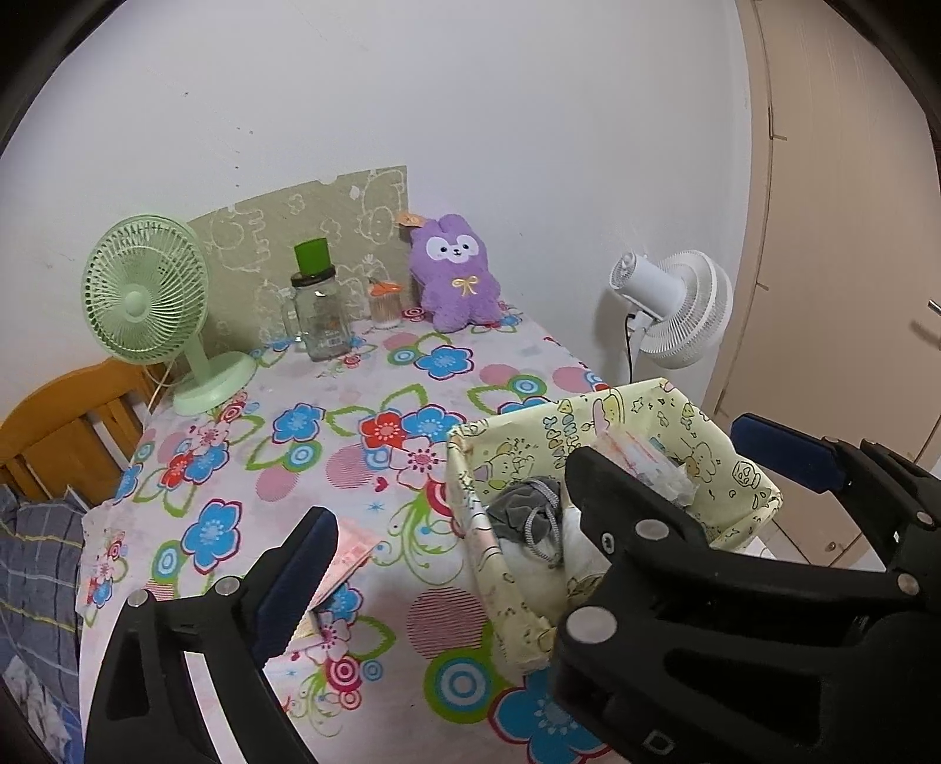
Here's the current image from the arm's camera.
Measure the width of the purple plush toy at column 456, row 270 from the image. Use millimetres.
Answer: 120 mm
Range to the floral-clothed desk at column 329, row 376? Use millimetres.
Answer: 499 mm
